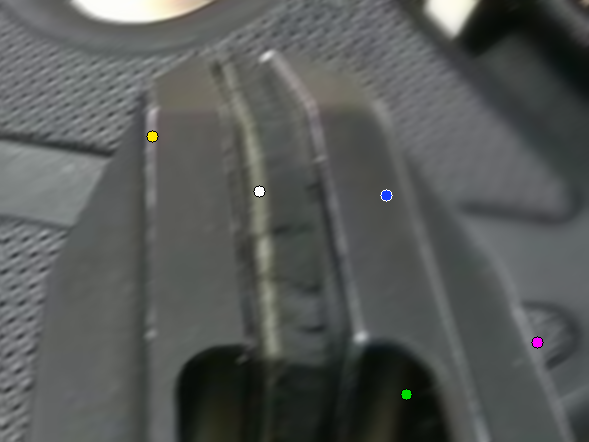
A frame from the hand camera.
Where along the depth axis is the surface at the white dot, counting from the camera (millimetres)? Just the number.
66
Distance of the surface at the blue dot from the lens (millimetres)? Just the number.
66
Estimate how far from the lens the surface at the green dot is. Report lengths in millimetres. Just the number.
59
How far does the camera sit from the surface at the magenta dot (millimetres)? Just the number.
97
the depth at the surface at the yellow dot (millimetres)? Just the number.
72
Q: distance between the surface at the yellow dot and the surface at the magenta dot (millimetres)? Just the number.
50
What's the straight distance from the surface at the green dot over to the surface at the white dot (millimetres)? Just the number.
18
